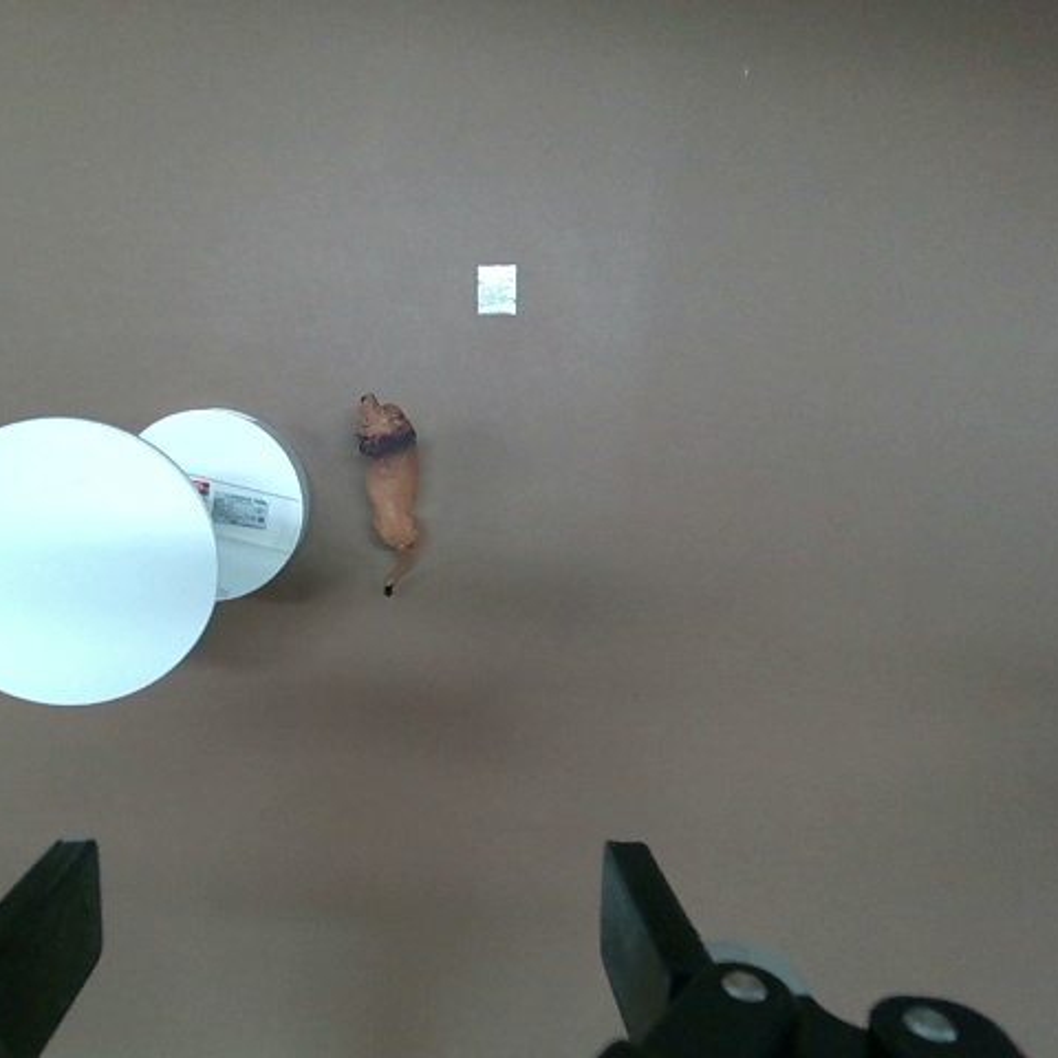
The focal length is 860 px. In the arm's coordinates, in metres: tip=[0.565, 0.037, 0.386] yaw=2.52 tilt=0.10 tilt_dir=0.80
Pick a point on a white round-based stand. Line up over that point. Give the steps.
White round-based stand: pixel (60, 545)
Where the gripper would land: (399, 530)
Offset right in the image ~ -0.128 m
Offset up in the image ~ 0.030 m
Image right, in the arm's axes = (cos(yaw), sin(yaw)) = (cos(2.52), sin(2.52)) = (-0.813, 0.582)
Image up, in the arm's axes = (-sin(yaw), cos(yaw)) = (-0.582, -0.813)
Move = offset right * image right + offset up * image up = -0.128 * (-0.813, 0.582) + 0.030 * (-0.582, -0.813) = (0.087, -0.099) m
Target = tip + move = (0.565, 0.037) + (0.087, -0.099) = (0.652, -0.062) m
Length of the move = sqrt(0.087**2 + (-0.099)**2) = 0.132 m
Already lined up (within 0.02 m)? 0.132 >= 0.02, so no
